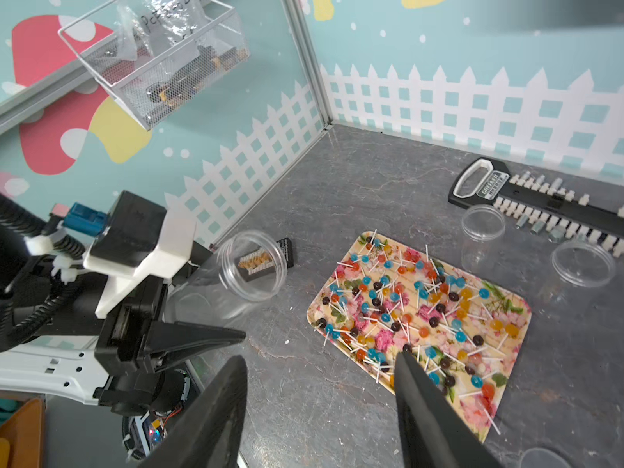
Tell me the distance from the viewpoint to the tray located at (516, 320). Report lengths in mm.
Answer: about 381 mm
Point (222, 53) — depth (mm)?
Answer: about 505 mm
Estimate the camera's range to point (456, 202). Report lengths in mm.
Answer: about 526 mm
Work out how much farther point (176, 20) lies from the camera than point (98, 229) does. Report lengths in mm.
Answer: about 339 mm
For this image, determine the depth of point (569, 431). Report lengths in mm.
Answer: about 308 mm
Where along the depth axis is point (608, 189), counting from the camera (mm)?
Answer: about 443 mm
So how far away from us is point (326, 217) in this picture (mm)?
Answer: about 635 mm
